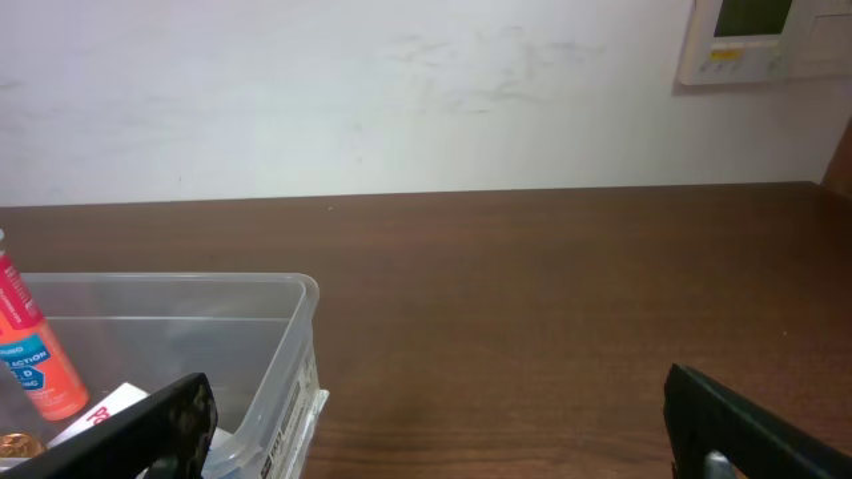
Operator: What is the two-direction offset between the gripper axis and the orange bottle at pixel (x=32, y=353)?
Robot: You'd move 25.2 centimeters to the left and 11.1 centimeters down.
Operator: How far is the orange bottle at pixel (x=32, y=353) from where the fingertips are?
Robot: That's about 31.1 centimeters.
